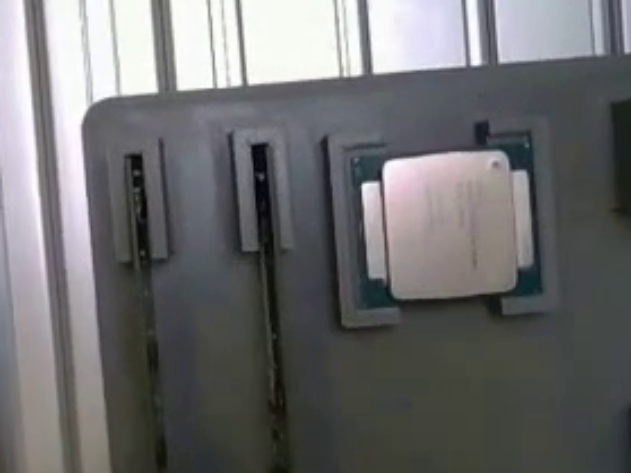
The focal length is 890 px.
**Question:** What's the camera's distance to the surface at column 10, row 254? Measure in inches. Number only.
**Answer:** 10.8

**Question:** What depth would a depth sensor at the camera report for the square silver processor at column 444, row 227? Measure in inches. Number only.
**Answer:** 10.6

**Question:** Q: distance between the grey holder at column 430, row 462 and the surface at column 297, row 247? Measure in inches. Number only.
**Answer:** 3.1

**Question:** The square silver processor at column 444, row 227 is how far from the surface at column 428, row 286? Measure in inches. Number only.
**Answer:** 0.7

